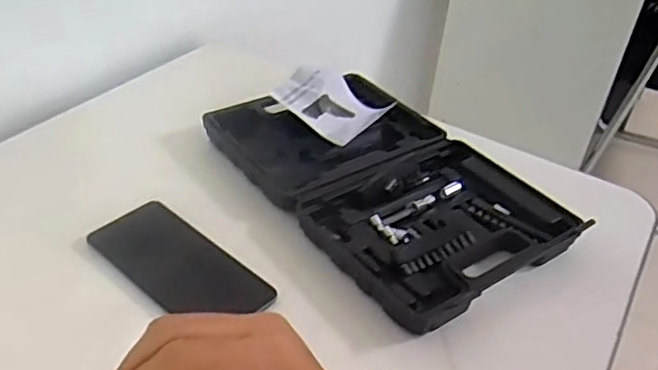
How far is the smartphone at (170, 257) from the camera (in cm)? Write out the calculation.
Opposite edges: (120, 216), (249, 313)
Actual size across the view ≈ 13.7 cm
Size in the image = √((249 - 120)² + (313 - 216)²) = 161 px
Focal length ≈ 640 px
Depth = focal length · actual size / size in the image = 640 · 13.7 / 161 = 54.5 cm
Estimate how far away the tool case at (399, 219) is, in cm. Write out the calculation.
Opposite edges: (202, 118), (593, 222)
Actual size across the view ≈ 39.9 cm
Size in the image = √((593 - 202)² + (222 - 118)²) = 405 px
Depth = focal length · actual size / size in the image = 640 · 39.9 / 405 = 63.1 cm
